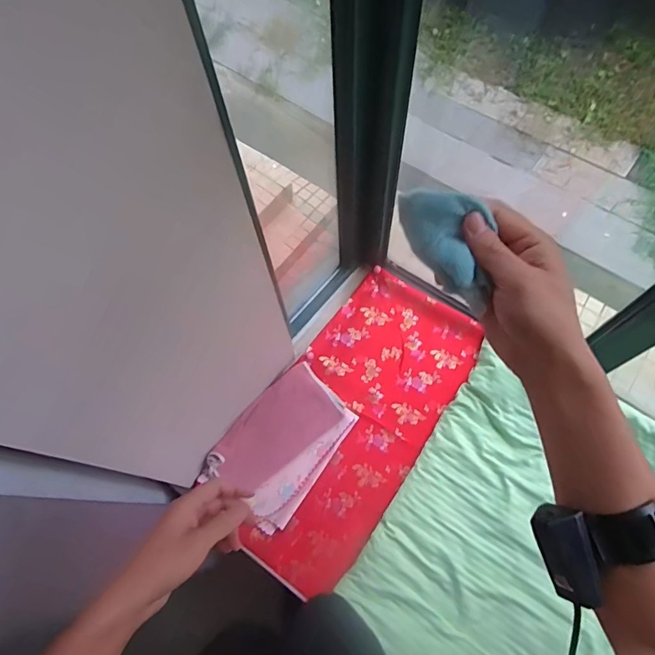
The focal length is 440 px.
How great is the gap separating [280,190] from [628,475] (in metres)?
1.562

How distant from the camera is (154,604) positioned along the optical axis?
39.9 cm

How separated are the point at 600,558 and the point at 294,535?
2.778 ft

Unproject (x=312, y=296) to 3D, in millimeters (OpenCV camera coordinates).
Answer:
(-42, -86, 1277)

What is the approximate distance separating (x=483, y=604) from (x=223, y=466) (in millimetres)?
658

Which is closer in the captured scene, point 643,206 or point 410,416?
point 410,416

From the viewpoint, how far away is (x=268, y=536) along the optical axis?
40.28 inches

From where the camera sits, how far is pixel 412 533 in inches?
38.43

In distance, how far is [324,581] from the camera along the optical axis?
3.366 feet

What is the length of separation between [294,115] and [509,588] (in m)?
2.236

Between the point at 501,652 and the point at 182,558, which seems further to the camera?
the point at 501,652

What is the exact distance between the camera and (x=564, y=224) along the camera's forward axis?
7.521 ft

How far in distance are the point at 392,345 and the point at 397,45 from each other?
710 mm

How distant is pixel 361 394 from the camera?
117.0cm

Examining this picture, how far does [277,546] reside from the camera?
1018 mm

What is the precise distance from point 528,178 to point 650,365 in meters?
1.514

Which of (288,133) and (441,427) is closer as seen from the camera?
(441,427)

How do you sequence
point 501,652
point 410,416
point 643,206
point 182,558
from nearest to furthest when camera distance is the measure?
point 182,558, point 501,652, point 410,416, point 643,206

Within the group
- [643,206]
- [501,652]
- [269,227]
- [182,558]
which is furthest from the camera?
[643,206]

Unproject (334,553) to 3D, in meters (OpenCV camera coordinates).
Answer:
(0.017, 0.547, 1.041)

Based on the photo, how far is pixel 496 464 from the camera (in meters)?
1.033

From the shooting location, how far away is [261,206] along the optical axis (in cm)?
163.5

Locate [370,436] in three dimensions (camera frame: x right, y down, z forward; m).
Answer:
(0.111, 0.282, 1.114)
